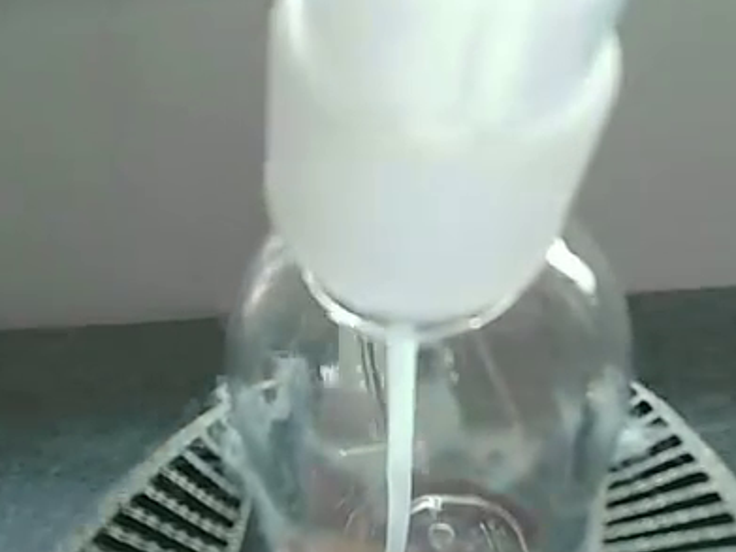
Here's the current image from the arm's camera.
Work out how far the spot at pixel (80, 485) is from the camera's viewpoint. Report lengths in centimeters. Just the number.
42.6
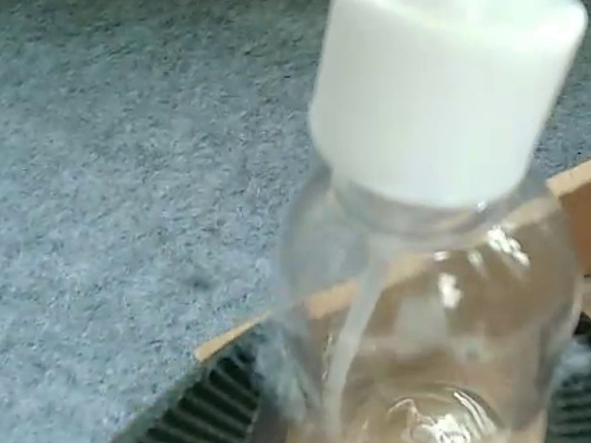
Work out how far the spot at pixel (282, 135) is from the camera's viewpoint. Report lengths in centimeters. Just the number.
23.0
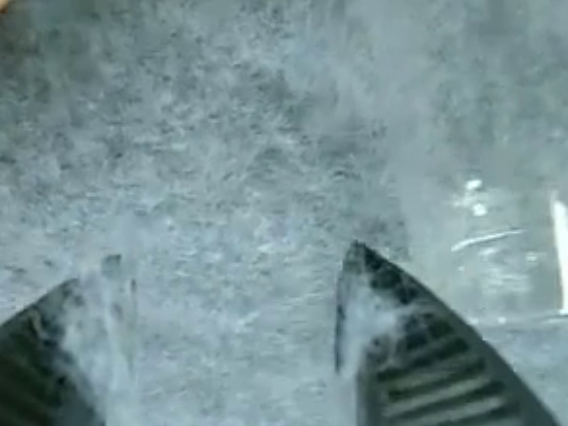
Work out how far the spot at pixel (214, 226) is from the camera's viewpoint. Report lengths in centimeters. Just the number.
19.2
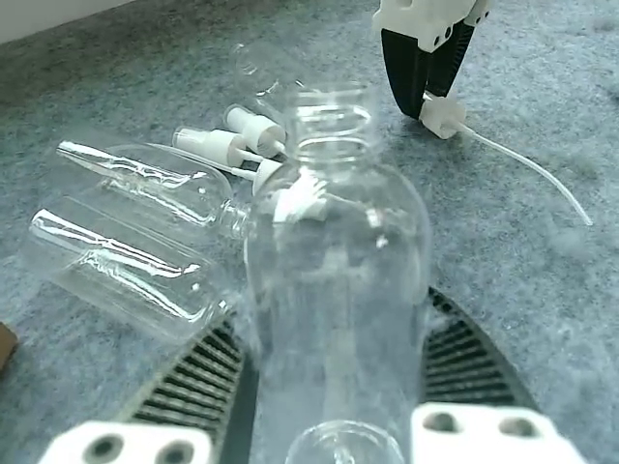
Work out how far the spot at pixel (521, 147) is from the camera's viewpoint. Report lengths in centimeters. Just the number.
27.9
